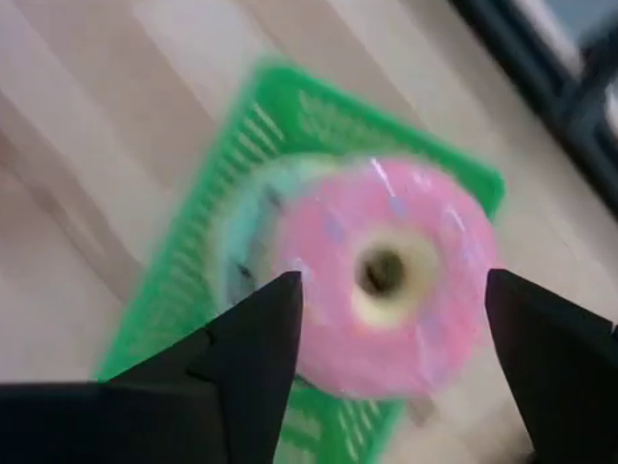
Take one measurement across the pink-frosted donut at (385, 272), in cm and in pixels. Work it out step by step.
Physical size ≈ 7.6 cm
Edge pixels: (362, 162), (418, 393)
Size in pixels = sqrt((418 - 362)^2 + (393 - 162)^2) = 238 px
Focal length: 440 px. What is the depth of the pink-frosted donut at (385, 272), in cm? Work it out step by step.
Depth = focal length * physical size / size in pixels = 440 * 7.6 / 238 = 14.1 cm
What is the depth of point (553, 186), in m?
0.233
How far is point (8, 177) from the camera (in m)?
0.217
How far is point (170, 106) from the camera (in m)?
0.223
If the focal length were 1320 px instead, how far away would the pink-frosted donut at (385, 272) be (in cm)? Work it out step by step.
Depth = focal length * physical size / size in pixels = 1320 * 7.6 / 238 = 42.2 cm
